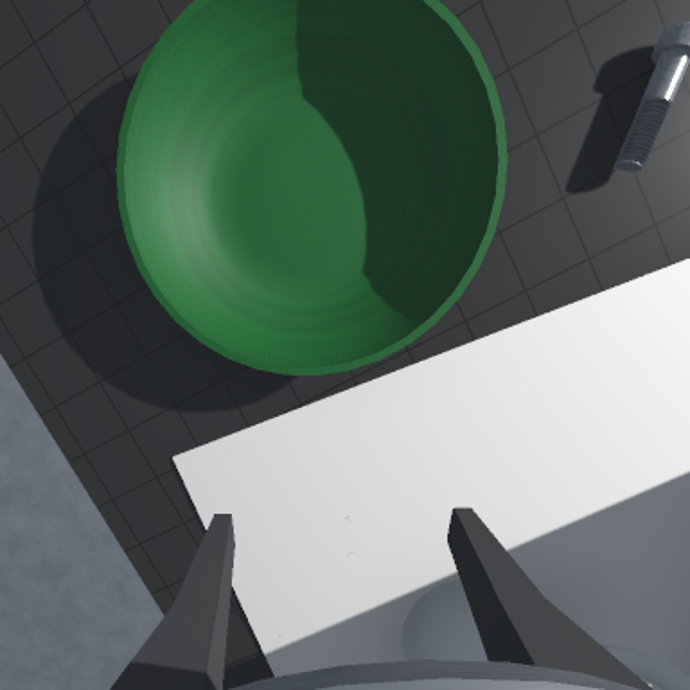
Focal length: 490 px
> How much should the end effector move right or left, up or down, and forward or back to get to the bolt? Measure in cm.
You'd move 12.5 centimeters to the right, 8.0 centimeters up and 13.6 centimeters forward.
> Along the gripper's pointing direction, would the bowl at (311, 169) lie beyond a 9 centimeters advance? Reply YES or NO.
YES.
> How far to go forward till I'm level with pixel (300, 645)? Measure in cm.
Around 7.9 centimeters to go.
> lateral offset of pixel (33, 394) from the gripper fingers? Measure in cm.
13.3 centimeters to the left, approximately.
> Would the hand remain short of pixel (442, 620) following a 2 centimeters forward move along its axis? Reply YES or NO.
YES.
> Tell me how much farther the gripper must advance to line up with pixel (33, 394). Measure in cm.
Approx. 13.5 centimeters.
